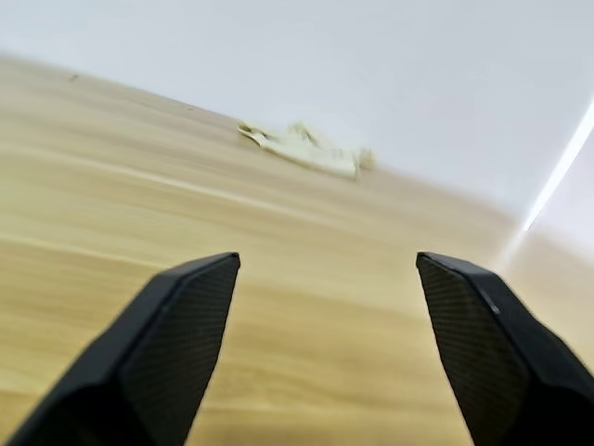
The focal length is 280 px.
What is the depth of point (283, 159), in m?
0.487
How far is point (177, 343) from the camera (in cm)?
6.3
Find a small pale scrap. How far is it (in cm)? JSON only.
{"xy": [300, 144], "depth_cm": 54.6}
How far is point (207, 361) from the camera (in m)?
0.080
